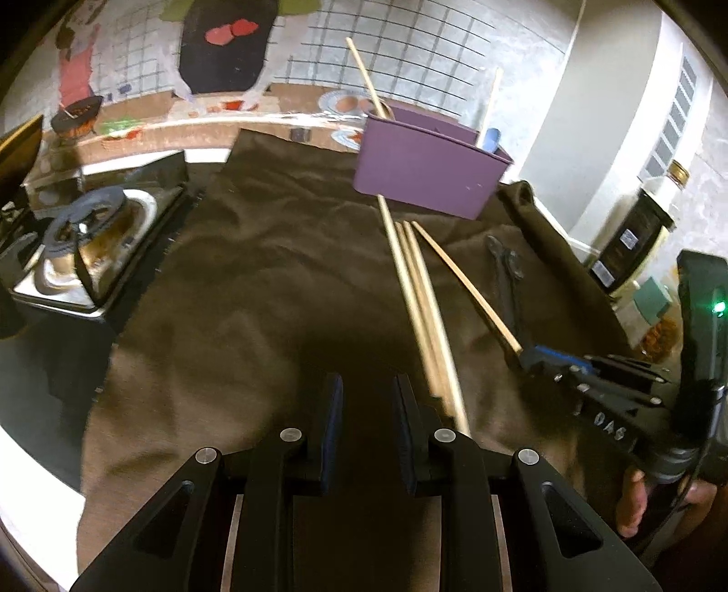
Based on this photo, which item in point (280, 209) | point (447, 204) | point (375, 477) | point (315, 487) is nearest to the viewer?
point (315, 487)

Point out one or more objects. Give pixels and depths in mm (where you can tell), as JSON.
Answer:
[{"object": "gas stove", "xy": [91, 246]}, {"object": "chopstick", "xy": [464, 283], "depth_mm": 252}]

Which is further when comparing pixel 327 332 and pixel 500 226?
pixel 500 226

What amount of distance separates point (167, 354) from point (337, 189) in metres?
0.26

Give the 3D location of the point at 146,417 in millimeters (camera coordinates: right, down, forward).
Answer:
(-124, 62, 113)

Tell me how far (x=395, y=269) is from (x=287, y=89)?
338mm

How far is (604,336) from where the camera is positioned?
9.18 inches

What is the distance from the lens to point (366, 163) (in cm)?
29.5

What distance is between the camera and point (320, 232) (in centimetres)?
25.4

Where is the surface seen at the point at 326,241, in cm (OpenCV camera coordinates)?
(-3.5, -6.0, 24.8)

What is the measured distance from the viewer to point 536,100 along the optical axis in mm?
313

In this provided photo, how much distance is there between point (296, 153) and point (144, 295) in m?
0.29

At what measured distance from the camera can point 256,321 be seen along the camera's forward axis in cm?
18.1

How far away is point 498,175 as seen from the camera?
29.1 cm

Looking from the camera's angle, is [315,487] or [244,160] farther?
[244,160]

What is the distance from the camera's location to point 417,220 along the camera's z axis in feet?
1.00

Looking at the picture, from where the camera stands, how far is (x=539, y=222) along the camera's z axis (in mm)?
327

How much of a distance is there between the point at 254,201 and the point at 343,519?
0.28 metres
